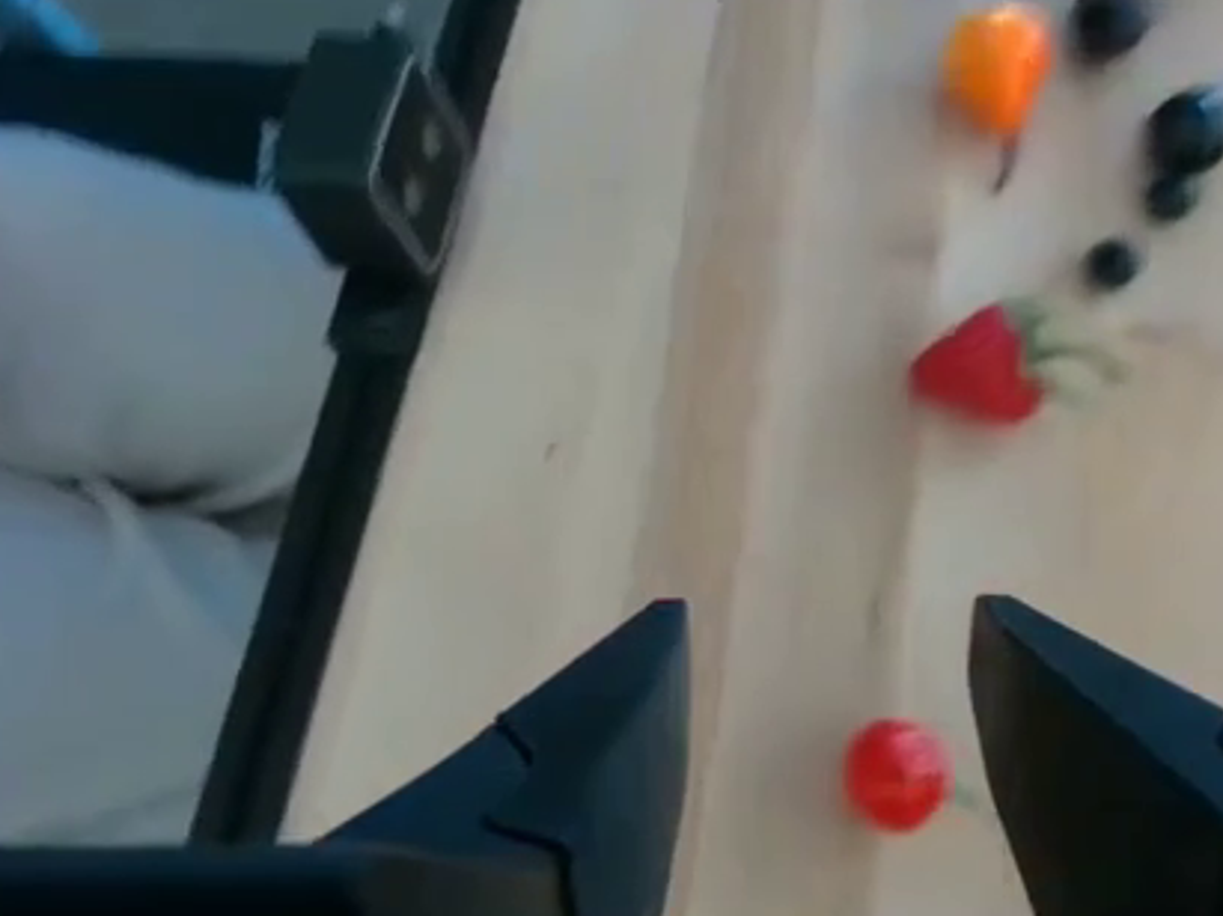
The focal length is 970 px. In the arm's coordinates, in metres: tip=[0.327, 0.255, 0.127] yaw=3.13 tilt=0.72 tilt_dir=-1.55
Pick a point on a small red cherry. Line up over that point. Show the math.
Small red cherry: pixel (900, 765)
Where the gripper would land: (812, 753)
Gap right in the image ≈ 0.019 m
Gap up in the image ≈ -0.005 m
Image right, in the arm's axes = (cos(yaw), sin(yaw)) = (cos(3.13), sin(3.13)) = (-1.000, 0.012)
Image up, in the arm's axes = (-sin(yaw), cos(yaw)) = (-0.012, -1.000)
Move = gap right * image right + gap up * image up = 0.019 * (-1.000, 0.012) + (-0.005) * (-0.012, -1.000) = (-0.019, 0.005) m
New position = tip + move = (0.327, 0.255) + (-0.019, 0.005) = (0.308, 0.260) m
Length of the move = sqrt((-0.019)^2 + 0.005^2) = 0.01965 m
Lined up before moving (within 0.02 m)? 0.01965 < 0.02, so yes
